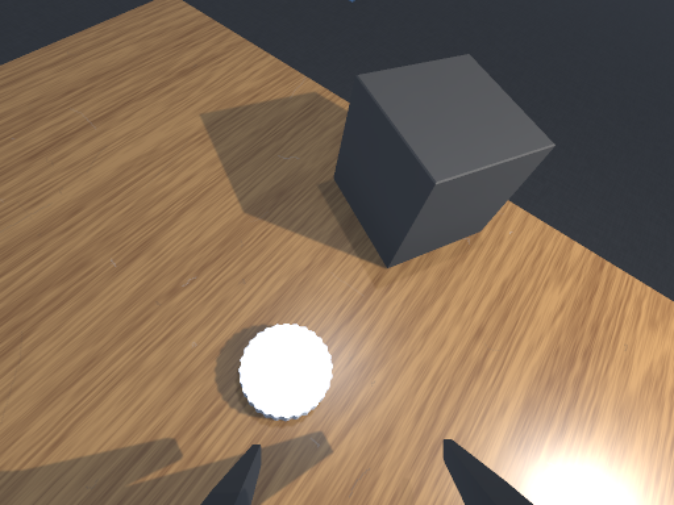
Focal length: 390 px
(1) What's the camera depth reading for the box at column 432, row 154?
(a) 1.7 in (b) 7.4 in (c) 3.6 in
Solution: (b)
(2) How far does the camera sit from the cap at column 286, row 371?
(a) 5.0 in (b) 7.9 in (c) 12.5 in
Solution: (b)
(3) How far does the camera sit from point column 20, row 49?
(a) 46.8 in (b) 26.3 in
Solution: (a)
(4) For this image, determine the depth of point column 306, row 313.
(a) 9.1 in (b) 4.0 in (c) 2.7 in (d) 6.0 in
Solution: (a)
